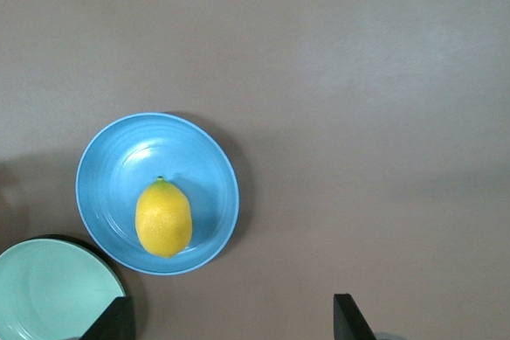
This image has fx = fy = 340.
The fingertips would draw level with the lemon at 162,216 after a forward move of 19.9 cm.
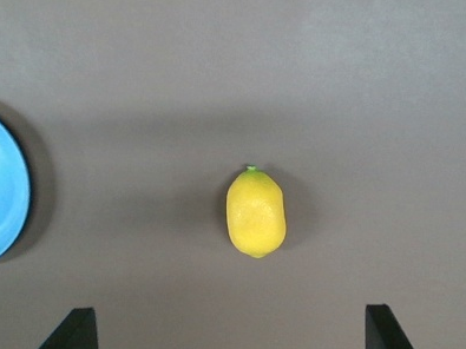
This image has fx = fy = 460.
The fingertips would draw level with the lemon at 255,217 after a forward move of 27.0 cm.
